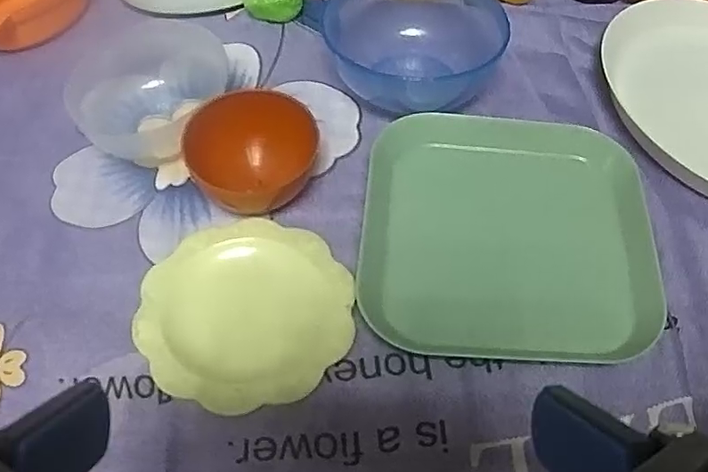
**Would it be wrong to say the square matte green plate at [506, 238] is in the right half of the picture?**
No.

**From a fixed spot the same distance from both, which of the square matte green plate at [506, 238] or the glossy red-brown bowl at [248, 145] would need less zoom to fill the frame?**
The square matte green plate.

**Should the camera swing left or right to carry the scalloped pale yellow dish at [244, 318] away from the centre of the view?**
Right.

